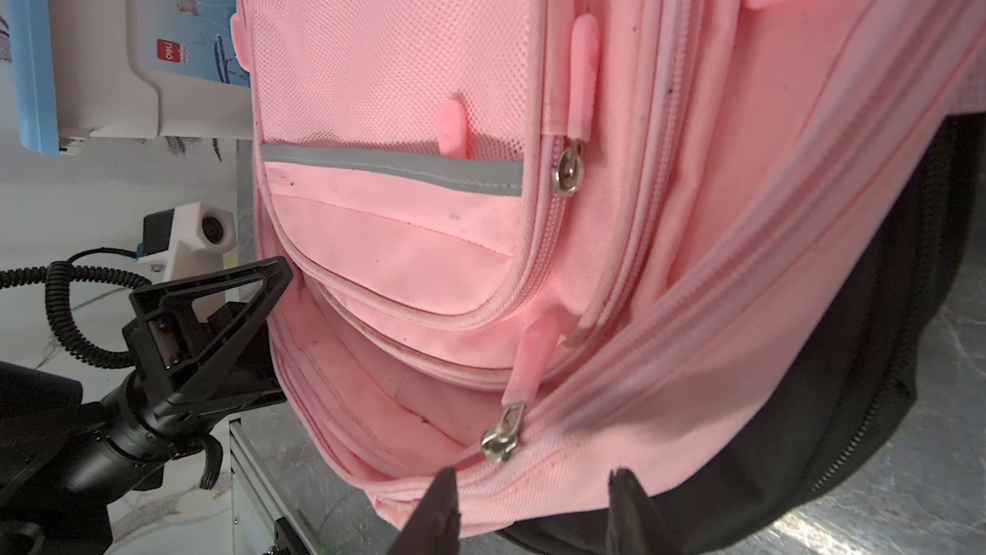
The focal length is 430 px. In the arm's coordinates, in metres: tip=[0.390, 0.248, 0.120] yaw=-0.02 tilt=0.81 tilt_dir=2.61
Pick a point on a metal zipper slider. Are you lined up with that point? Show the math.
Metal zipper slider: at (499, 441)
Spot straight below the gripper: (585, 456)
Gap right in the picture ≈ -0.018 m
Gap up in the picture ≈ 0.003 m
Picture right, in the arm's axes = (cos(yaw), sin(yaw)) = (cos(-0.02), sin(-0.02)) = (1.000, -0.020)
Picture up, in the arm's axes = (-sin(yaw), cos(yaw)) = (0.020, 1.000)
Move = gap right * picture right + gap up * picture up = -0.018 * (1.000, -0.020) + 0.003 * (0.020, 1.000) = (-0.018, 0.003) m
Target = tip + move = (0.390, 0.248) + (-0.018, 0.003) = (0.372, 0.251) m
Distance to move = sqrt((-0.018)^2 + 0.003^2) = 0.018 m
Lined up (within 0.02 m)? 0.018 < 0.02, so yes
